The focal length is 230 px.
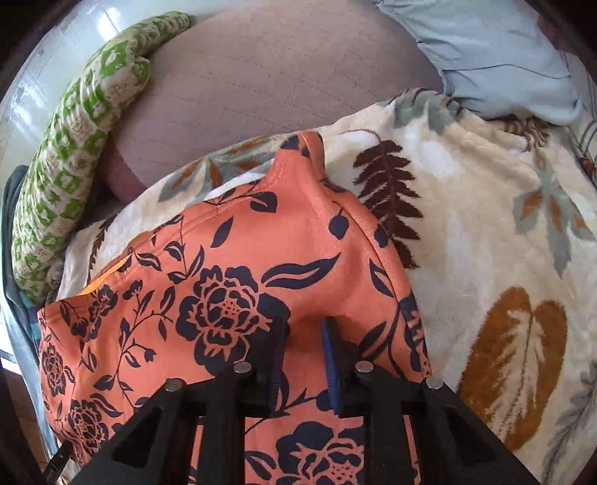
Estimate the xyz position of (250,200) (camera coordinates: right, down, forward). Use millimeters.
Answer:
(-36, -44, 153)

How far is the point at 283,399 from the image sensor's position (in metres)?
0.103

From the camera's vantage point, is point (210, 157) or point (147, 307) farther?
point (210, 157)

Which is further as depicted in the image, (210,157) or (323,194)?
(210,157)

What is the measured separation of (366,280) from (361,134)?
140 mm

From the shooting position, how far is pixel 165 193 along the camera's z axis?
23.6cm

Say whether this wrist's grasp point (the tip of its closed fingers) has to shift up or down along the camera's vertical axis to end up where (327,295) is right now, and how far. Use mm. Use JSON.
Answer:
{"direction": "up", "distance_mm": 20}

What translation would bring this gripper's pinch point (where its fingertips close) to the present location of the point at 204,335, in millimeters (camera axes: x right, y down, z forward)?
(-63, 9, 2)

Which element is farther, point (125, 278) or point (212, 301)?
point (125, 278)

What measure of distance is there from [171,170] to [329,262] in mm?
280

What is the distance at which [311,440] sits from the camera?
0.091m

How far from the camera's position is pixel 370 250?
11.3cm

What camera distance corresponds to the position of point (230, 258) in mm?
145

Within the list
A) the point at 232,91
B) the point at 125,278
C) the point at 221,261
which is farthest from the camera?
the point at 232,91

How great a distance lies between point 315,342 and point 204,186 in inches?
8.17

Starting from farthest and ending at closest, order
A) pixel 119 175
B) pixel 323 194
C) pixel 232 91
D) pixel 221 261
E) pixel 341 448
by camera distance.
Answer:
pixel 119 175, pixel 232 91, pixel 221 261, pixel 323 194, pixel 341 448

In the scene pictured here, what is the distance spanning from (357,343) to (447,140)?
0.641ft

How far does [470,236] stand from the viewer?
140 mm

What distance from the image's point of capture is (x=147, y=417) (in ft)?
0.154

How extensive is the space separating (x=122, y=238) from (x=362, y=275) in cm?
31.1

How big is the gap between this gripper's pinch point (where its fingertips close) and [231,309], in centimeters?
4.6

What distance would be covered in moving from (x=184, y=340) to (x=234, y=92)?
268mm

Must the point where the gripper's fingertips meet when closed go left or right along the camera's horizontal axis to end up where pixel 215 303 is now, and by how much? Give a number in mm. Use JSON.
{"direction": "left", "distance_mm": 58}

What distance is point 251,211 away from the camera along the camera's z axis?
5.83 inches

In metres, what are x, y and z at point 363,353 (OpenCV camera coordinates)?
(0.028, 0.042, 0.099)

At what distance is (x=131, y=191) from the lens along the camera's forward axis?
0.913 ft

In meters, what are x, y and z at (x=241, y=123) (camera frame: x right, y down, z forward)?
(-0.076, -0.174, 0.240)
